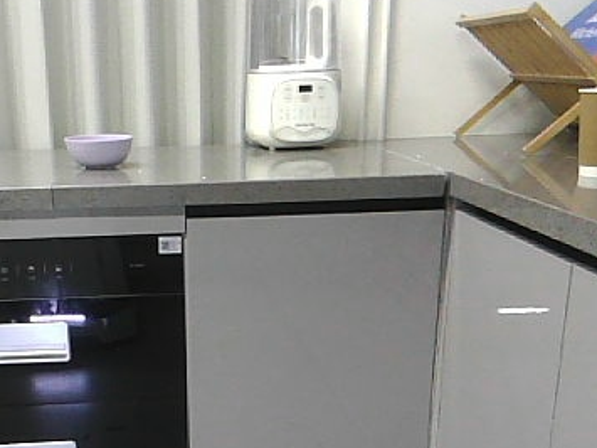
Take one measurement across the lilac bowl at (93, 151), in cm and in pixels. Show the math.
Actual size ≈ 12.0 cm
Edge pixels: (68, 151), (130, 151)
Apparent size = 130 - 68 = 62 px
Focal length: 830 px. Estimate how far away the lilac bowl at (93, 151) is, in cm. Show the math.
Distance = focal length × actual size / apparent size = 830 × 12.0 / 62 = 160.6 cm
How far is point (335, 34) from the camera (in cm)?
183.2
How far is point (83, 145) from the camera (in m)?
1.594
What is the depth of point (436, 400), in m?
1.597
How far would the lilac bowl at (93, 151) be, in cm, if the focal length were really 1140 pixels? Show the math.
Distance = focal length × actual size / apparent size = 1140 × 12.0 / 62 = 220.6 cm
